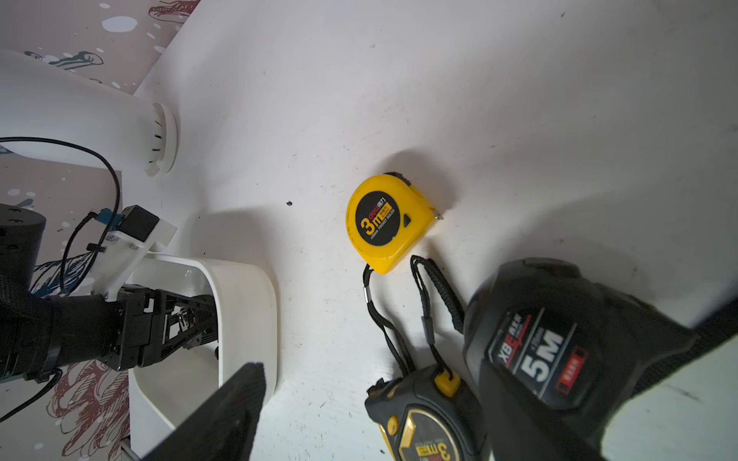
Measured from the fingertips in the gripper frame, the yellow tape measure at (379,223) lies 0.5cm to the right, 1.2cm up and 9.6cm forward.
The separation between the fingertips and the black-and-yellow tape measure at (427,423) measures 8.1cm.
